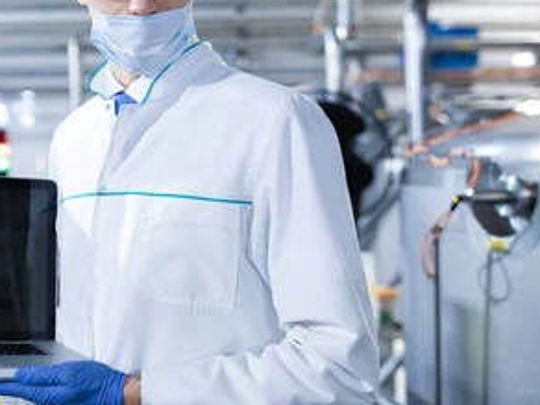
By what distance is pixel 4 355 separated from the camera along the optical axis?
3.34ft

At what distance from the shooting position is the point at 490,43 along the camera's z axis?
3.35 meters

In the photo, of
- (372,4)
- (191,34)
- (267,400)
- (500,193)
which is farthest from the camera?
(372,4)

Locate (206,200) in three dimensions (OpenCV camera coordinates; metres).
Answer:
(-0.07, 0.00, 1.03)

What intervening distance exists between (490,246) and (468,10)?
3.20 metres

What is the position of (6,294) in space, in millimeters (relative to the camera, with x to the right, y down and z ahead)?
(-301, 106, 1109)

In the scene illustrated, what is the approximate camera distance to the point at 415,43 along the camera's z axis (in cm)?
238

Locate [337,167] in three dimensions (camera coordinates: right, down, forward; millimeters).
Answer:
(68, -36, 1019)

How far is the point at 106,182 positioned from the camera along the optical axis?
3.54ft

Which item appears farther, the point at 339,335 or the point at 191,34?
the point at 191,34

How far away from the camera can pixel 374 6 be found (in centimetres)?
444

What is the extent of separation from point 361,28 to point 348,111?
1.71 metres

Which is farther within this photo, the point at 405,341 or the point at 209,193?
the point at 405,341

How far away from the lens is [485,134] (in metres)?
1.93

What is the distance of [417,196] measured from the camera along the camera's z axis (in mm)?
2116

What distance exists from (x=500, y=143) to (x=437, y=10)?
10.1ft

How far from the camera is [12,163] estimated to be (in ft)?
13.3

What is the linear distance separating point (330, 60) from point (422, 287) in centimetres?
144

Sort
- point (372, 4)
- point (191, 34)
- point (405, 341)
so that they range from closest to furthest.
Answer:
1. point (191, 34)
2. point (405, 341)
3. point (372, 4)

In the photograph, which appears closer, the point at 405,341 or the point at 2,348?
the point at 2,348

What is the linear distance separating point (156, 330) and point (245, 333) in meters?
0.09

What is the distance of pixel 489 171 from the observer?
67.6 inches

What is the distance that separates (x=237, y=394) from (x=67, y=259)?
30cm
